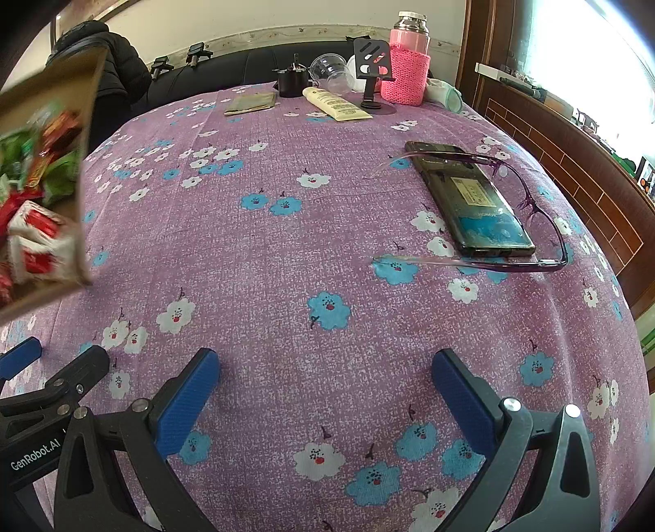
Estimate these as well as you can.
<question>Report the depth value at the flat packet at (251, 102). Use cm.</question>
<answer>34.8</answer>
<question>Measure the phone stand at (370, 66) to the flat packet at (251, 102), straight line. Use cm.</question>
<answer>21.0</answer>
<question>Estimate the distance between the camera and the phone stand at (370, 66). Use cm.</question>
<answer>27.6</answer>
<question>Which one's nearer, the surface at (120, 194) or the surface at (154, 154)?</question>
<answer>surface at (120, 194)</answer>
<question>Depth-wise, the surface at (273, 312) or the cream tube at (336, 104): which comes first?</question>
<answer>surface at (273, 312)</answer>
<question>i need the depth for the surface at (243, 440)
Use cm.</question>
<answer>8.9</answer>
